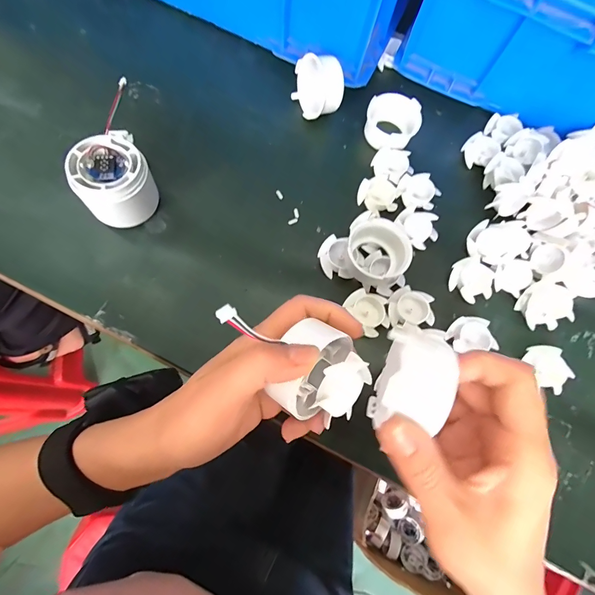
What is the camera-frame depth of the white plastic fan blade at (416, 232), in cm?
32.5
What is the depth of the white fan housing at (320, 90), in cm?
34.0
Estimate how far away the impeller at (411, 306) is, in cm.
30.1
